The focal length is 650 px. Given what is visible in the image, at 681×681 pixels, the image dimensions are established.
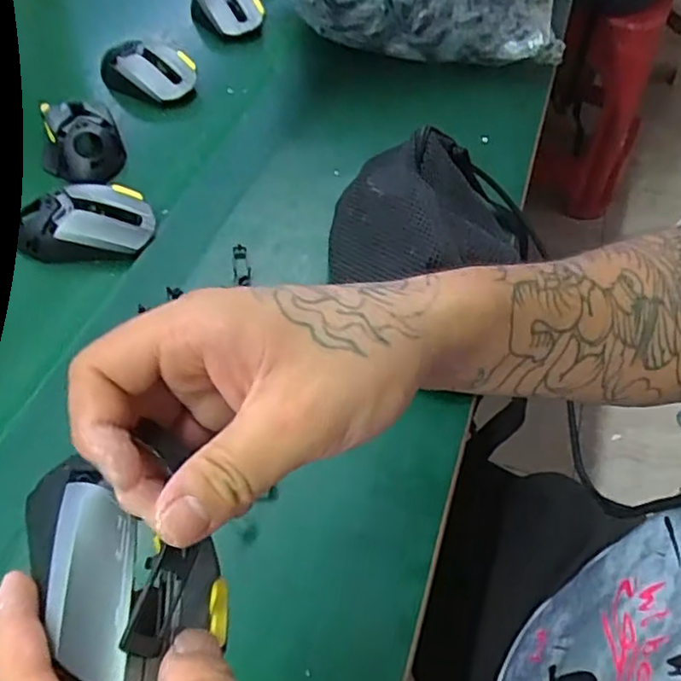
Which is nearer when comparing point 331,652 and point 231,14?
point 331,652

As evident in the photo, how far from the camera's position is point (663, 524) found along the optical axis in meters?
0.32

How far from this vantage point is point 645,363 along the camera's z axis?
1.075 feet

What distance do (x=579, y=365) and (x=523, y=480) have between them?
302 millimetres

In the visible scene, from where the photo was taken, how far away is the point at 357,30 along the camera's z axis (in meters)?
0.67

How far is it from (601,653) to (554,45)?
644 millimetres

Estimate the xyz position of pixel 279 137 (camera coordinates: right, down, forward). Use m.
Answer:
(-0.063, -0.209, 0.668)

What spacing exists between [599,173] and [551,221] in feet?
0.51

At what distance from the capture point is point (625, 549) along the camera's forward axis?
345mm

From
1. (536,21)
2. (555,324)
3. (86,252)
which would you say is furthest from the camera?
(536,21)

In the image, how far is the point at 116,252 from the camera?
0.53 metres

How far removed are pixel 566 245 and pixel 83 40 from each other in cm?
127.7

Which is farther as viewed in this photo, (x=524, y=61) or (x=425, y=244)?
(x=524, y=61)

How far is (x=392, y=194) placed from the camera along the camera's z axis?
0.50m

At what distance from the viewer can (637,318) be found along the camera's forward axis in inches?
12.39

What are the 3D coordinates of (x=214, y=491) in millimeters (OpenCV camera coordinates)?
(-42, 50, 217)

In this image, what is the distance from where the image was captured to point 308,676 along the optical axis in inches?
14.56

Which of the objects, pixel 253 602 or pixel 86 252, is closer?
pixel 253 602

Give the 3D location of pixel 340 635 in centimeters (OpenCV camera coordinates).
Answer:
(0.0, 17.5, 38.4)

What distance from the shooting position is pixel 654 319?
1.047 feet

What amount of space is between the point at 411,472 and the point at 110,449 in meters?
0.28

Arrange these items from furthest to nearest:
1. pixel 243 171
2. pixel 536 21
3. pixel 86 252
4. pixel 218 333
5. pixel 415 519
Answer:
pixel 536 21 > pixel 243 171 > pixel 86 252 > pixel 415 519 > pixel 218 333

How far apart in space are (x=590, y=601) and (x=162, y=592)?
24.2 centimetres
